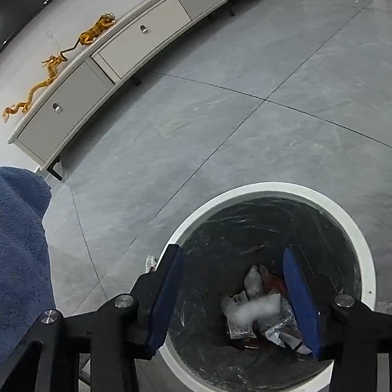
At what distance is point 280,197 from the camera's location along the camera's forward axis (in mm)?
289

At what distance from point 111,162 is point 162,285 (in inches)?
43.93

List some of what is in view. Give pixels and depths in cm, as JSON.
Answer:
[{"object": "blurred white wad", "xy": [253, 310], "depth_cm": 36.1}]

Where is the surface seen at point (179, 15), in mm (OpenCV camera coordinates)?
(-138, -1062, 1276)

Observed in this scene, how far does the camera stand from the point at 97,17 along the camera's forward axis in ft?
4.154

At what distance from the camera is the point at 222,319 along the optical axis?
0.364 m

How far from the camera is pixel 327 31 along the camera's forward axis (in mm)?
836

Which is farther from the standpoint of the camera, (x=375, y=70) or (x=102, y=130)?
(x=102, y=130)

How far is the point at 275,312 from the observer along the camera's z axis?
33.8cm

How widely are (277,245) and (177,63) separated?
1319 mm

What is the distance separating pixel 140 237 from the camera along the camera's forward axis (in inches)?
30.56

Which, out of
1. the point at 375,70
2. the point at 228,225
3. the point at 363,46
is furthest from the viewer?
the point at 363,46

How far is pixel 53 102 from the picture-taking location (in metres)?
1.189

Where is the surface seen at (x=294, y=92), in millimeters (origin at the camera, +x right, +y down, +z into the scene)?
(308, -331, 742)

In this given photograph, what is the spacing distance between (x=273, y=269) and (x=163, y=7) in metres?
1.481

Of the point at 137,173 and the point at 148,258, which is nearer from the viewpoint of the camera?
the point at 148,258

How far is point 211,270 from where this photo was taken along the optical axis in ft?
1.224

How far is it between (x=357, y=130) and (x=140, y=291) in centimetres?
65.8
